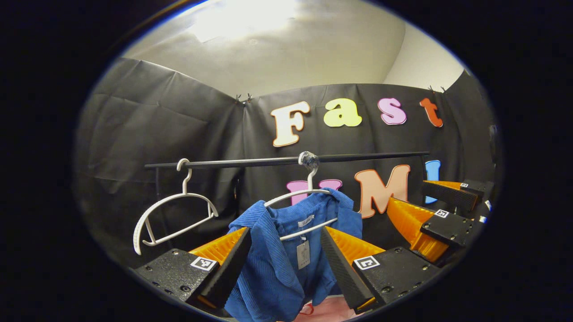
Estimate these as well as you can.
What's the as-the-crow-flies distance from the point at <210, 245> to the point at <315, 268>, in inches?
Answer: 10.7 inches
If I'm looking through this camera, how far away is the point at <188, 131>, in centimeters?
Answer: 61.0 centimeters
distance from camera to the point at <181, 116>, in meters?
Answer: 0.572 meters
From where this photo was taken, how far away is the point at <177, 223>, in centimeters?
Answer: 46.7 centimeters
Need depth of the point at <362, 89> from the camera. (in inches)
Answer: 30.6 inches
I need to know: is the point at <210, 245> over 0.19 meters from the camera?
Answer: nope
